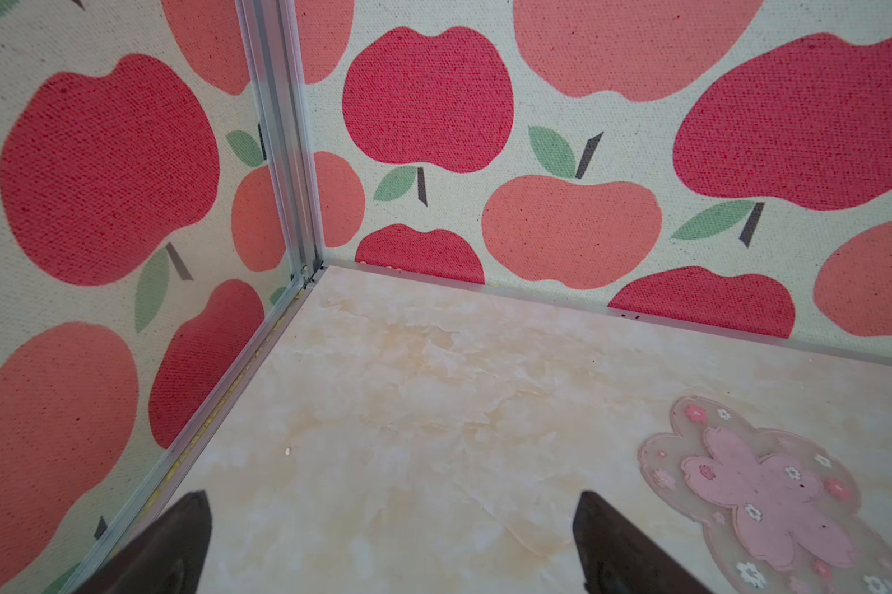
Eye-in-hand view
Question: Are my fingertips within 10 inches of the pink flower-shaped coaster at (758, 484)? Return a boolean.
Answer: False

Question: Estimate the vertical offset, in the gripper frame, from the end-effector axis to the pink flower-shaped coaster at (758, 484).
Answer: 6.4 inches down

